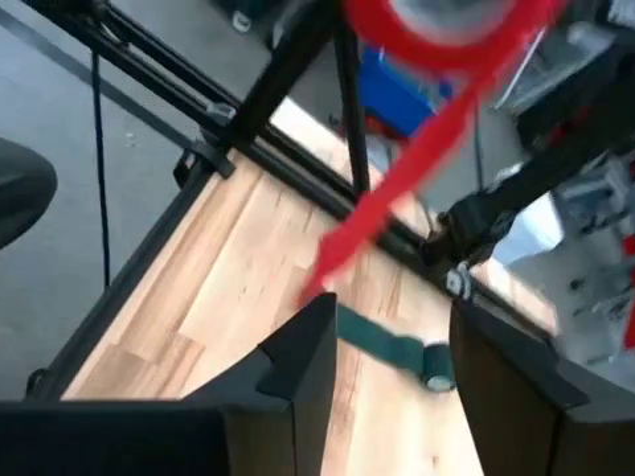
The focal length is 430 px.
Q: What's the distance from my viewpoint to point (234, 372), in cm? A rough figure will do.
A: 7 cm
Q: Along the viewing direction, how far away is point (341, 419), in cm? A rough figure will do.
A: 47 cm
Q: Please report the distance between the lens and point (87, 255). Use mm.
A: 1268 mm
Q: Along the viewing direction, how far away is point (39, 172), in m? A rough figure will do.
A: 0.67 m
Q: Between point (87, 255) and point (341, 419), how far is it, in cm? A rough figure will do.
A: 106 cm
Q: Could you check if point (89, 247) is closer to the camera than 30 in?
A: No
